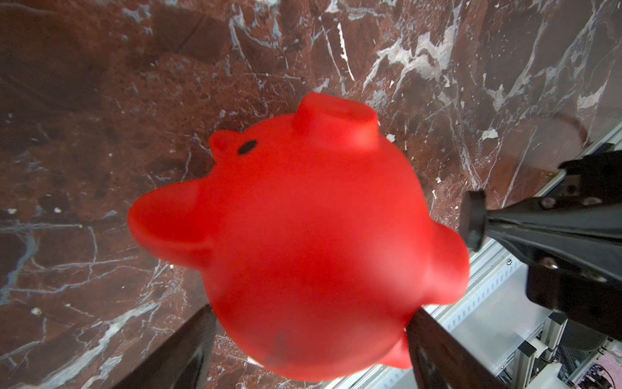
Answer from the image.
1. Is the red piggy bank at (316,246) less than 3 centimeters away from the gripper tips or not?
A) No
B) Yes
A
